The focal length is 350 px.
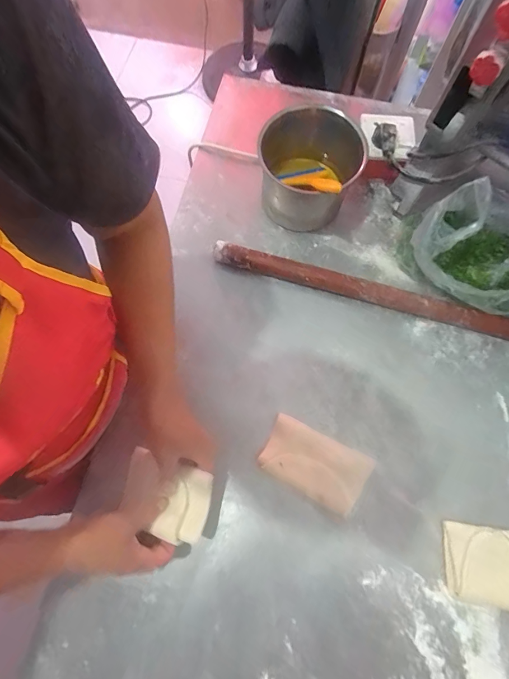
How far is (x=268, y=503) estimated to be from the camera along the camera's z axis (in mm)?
474

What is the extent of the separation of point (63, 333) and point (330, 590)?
43.9 cm

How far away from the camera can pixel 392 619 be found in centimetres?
43.0

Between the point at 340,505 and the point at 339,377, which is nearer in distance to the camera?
the point at 340,505

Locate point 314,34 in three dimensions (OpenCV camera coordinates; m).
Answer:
(0.111, -0.566, 0.665)

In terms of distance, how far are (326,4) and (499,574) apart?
93.7 centimetres

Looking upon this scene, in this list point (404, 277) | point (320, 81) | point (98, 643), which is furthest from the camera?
point (320, 81)

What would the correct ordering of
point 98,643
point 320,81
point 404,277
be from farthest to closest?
point 320,81
point 404,277
point 98,643

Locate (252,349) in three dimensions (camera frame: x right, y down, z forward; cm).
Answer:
(-0.3, 1.5, 52.3)

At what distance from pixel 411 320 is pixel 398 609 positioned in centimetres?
38.3

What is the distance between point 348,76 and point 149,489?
80.4 cm

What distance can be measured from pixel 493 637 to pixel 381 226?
57.9 centimetres

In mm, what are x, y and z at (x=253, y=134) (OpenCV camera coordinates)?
(-2, -379, 660)

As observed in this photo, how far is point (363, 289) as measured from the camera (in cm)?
53.6

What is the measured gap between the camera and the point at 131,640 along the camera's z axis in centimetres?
42.4

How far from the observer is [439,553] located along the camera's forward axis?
0.453 metres

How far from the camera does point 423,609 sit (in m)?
0.433

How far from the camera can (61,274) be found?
236 millimetres

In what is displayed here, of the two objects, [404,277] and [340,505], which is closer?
[340,505]

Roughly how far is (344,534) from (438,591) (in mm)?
126

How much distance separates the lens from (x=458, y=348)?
0.533 meters

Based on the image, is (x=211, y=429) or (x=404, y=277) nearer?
(x=211, y=429)

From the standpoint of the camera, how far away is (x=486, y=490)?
0.472 meters
